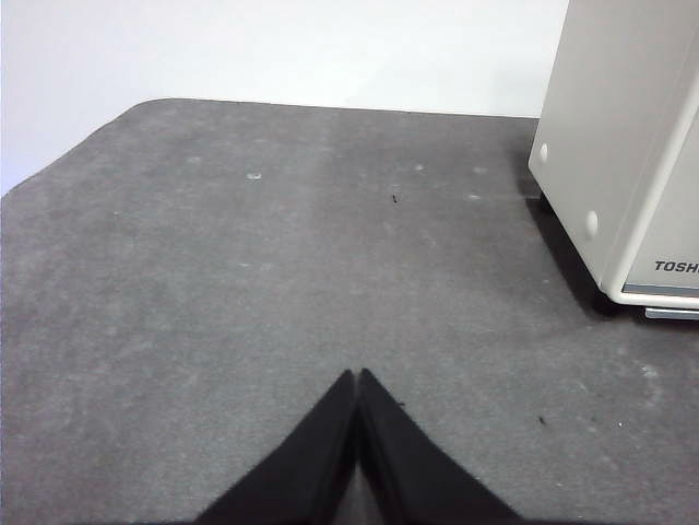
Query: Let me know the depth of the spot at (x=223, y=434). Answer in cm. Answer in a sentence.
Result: The spot at (x=223, y=434) lies at roughly 24.4 centimetres from the camera.
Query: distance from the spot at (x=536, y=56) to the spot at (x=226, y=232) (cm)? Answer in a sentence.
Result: distance from the spot at (x=536, y=56) to the spot at (x=226, y=232) is roughly 48.3 centimetres
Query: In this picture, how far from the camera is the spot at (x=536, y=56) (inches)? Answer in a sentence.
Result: The spot at (x=536, y=56) appears at a camera distance of 25.5 inches.
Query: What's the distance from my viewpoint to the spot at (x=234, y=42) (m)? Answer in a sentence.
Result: Looking through the camera, the spot at (x=234, y=42) is about 0.640 metres away.
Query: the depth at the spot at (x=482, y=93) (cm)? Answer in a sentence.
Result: The distance from the camera to the spot at (x=482, y=93) is 67.2 centimetres.
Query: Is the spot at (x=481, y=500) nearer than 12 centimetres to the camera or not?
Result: yes
